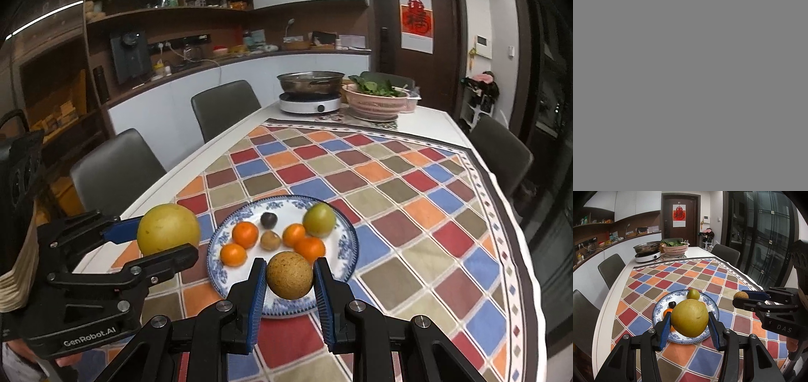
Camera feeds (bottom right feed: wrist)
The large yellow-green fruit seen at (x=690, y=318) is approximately 4.4 cm in width.
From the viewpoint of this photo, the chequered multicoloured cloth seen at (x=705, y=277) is 48.1 cm away.
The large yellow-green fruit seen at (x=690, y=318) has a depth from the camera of 9.1 cm.
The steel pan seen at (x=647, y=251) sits 63.6 cm from the camera.
